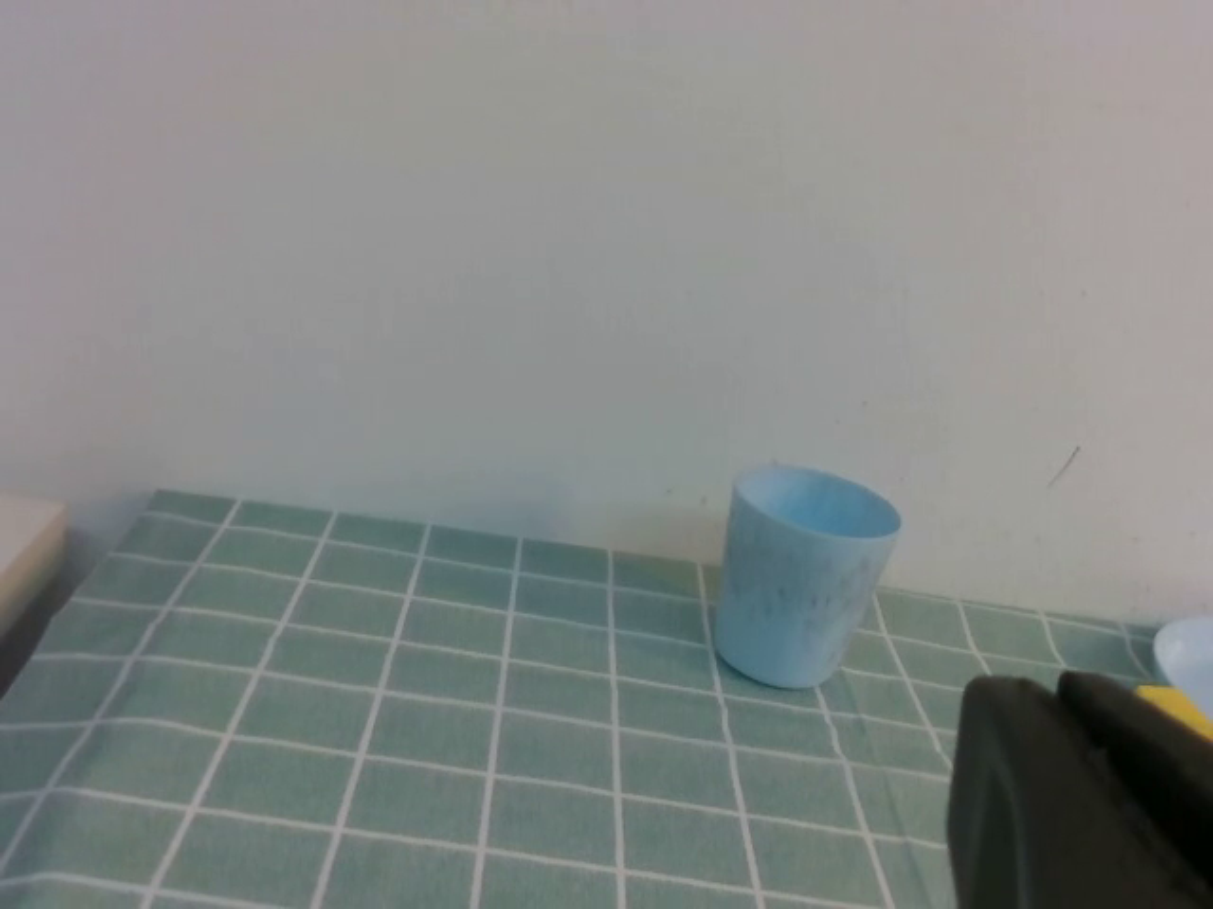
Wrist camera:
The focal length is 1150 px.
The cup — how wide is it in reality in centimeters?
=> approximately 6.7 centimetres
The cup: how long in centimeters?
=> approximately 10.9 centimetres
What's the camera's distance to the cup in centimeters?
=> approximately 50.0 centimetres
